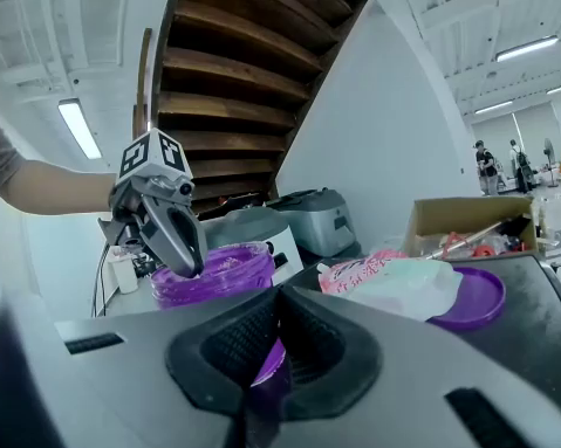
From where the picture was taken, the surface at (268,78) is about 1.025 m away.
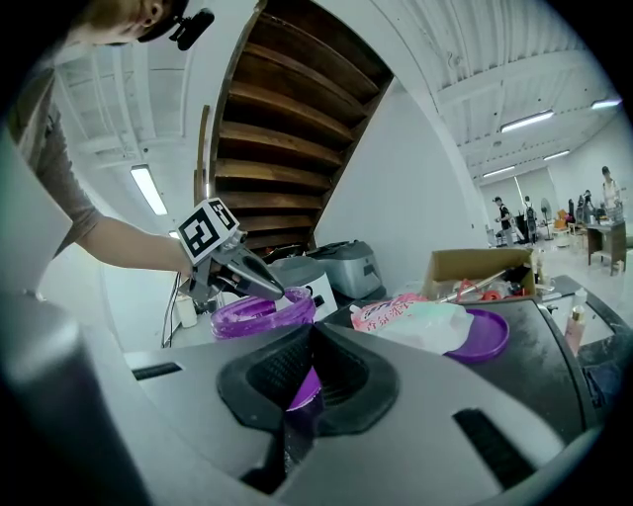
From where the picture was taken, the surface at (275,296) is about 0.240 m away.
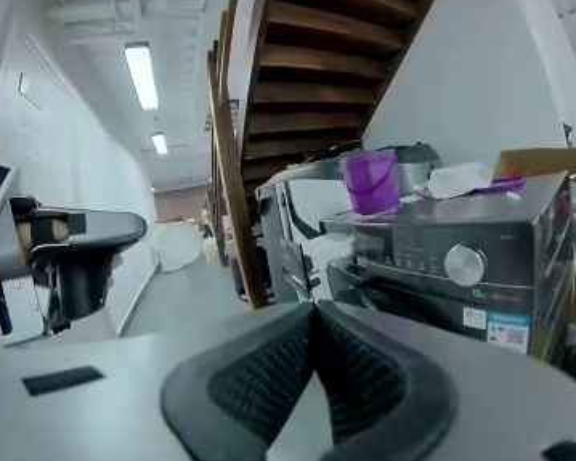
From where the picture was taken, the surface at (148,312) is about 2.634 m away.
